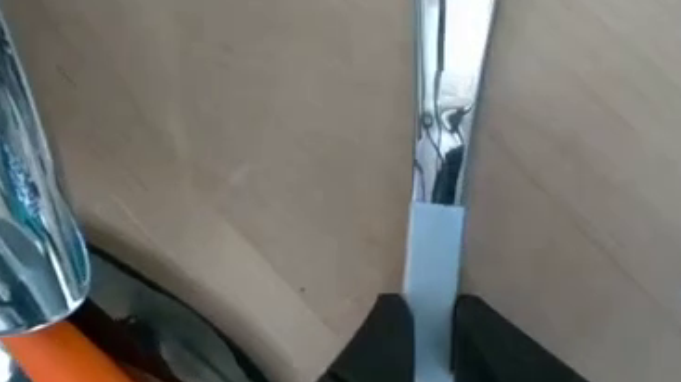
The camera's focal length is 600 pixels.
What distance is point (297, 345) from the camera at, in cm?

9.3cm.

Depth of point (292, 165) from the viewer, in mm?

90mm.

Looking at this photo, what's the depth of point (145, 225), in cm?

9.6cm.

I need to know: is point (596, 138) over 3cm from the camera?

Yes.

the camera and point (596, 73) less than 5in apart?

Yes.

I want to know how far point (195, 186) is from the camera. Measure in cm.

9.3cm.

